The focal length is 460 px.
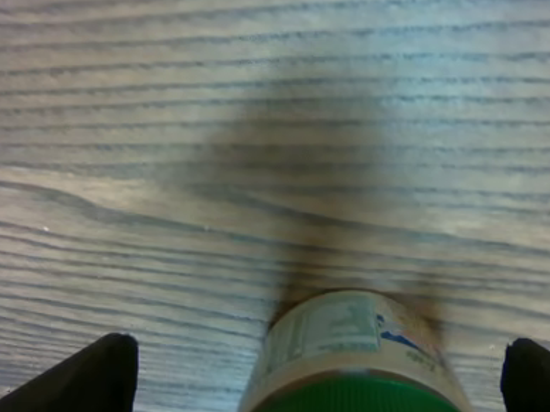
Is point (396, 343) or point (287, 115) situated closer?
point (396, 343)

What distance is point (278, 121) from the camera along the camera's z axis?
15.6 cm

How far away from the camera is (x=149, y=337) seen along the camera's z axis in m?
0.173

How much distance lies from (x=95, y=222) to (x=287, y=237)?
0.068 metres

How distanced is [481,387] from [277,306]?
79 mm

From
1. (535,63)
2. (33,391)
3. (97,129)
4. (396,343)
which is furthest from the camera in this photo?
(97,129)

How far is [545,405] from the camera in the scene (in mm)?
72

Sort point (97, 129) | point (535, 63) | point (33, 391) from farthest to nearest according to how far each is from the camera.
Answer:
point (97, 129) > point (535, 63) > point (33, 391)

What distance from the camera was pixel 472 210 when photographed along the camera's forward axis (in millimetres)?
151

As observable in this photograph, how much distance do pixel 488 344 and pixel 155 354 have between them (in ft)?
0.392

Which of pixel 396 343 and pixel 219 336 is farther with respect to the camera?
pixel 219 336

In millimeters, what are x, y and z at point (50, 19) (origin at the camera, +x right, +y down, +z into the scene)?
(-76, -64, 162)

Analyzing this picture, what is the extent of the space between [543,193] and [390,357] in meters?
0.084

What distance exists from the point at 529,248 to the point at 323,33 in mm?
101

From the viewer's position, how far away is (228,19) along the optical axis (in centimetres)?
15.4

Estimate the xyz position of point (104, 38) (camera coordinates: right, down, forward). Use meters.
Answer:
(-0.057, -0.057, 0.160)

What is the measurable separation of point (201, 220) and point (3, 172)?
73mm

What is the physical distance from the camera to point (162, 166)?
6.44 inches

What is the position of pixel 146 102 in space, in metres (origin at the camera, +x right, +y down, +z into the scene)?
(-0.043, -0.035, 0.161)

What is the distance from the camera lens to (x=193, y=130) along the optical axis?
16.0 cm

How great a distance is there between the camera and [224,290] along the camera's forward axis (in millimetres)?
167

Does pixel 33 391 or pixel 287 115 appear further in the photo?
pixel 287 115

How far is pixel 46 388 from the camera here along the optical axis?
0.074m
